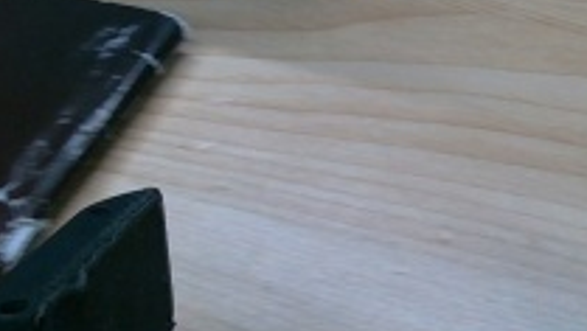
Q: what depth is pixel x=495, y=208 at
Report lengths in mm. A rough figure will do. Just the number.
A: 141
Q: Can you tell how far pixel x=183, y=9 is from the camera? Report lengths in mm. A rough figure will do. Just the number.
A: 193
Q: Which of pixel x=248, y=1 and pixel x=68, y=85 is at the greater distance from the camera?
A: pixel x=248, y=1
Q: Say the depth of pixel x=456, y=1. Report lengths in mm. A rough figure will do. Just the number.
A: 186
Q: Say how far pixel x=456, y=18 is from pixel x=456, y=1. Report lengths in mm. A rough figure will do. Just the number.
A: 8
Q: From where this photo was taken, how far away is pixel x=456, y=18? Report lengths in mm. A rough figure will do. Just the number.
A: 181
